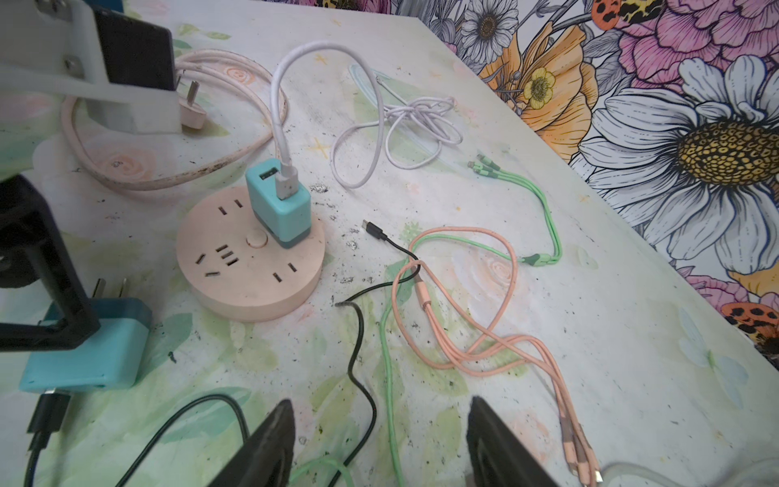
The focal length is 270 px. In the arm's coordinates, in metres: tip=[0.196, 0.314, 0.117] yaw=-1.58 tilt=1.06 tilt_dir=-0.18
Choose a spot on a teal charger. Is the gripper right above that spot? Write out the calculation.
Teal charger: at (282, 215)
Going straight down, the gripper lands at: (331, 428)
Error right in the image ≈ -0.051 m
Error up in the image ≈ 0.104 m
Image right, in the arm's axes = (cos(yaw), sin(yaw)) = (cos(-1.58), sin(-1.58)) = (-0.009, -1.000)
Image up, in the arm's axes = (-sin(yaw), cos(yaw)) = (1.000, -0.009)
Move = error right × image right + error up × image up = -0.051 × (-0.009, -1.000) + 0.104 × (1.000, -0.009) = (0.104, 0.050) m
Goal = tip + move = (0.196, 0.314) + (0.104, 0.050) = (0.300, 0.364) m
Distance to move = √(0.104² + 0.050²) = 0.115 m
Lined up (within 0.02 m)? 0.115 ≥ 0.02, so no
